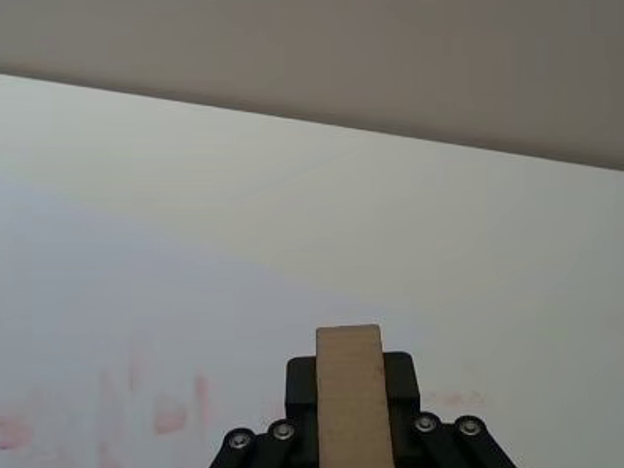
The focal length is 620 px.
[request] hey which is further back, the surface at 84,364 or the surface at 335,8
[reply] The surface at 335,8.
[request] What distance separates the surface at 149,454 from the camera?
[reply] Approximately 23.4 cm.
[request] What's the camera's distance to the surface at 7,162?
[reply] Approximately 38.6 cm.
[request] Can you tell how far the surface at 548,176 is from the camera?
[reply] Approximately 36.3 cm.
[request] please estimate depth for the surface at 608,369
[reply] Approximately 26.4 cm.
